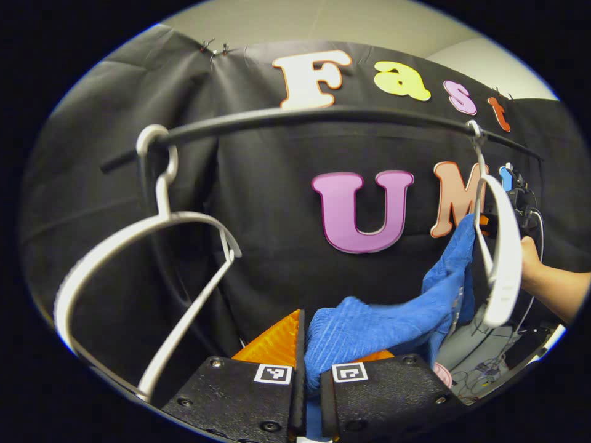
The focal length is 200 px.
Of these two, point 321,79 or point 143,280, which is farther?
point 321,79

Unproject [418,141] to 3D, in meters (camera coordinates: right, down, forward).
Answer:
(0.394, -0.302, 0.501)

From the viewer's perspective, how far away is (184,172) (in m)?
0.446

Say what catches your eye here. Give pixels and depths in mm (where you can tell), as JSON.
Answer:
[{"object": "blue ribbed garment", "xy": [381, 320]}, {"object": "pink hamper", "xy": [440, 373]}, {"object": "black rail", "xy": [314, 115], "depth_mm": 129}, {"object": "white hanger", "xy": [498, 259]}]

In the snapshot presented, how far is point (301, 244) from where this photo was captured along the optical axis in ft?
1.885

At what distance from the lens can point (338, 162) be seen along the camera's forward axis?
0.543m

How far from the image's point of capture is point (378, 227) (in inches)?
22.45

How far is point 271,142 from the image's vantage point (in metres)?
0.539

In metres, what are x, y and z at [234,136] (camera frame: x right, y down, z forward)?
(-0.191, -0.294, 0.534)

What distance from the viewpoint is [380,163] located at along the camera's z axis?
0.536m

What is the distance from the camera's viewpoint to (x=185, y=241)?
0.448 meters

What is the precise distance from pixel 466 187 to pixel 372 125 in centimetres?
43.5

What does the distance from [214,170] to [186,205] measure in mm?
162

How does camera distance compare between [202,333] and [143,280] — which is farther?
[202,333]

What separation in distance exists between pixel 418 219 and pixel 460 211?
195 mm

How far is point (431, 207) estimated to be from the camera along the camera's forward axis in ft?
1.790

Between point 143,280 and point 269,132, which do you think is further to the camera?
point 269,132

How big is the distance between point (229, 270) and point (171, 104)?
58.6 cm
